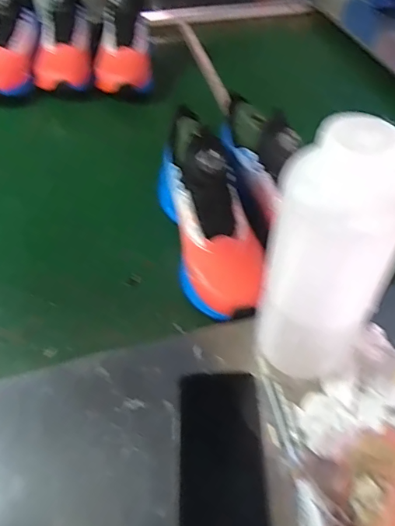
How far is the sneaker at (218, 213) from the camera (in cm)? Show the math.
Edges: (185, 107), (237, 318)
Actual size parallel to the image plane ≈ 25.6 cm
Size in the image = √((237 - 185)² + (318 - 107)²) = 217 px
Focal length ≈ 470 px
Distance from the camera = focal length · actual size / size in the image = 470 · 25.6 / 217 = 55.4 cm
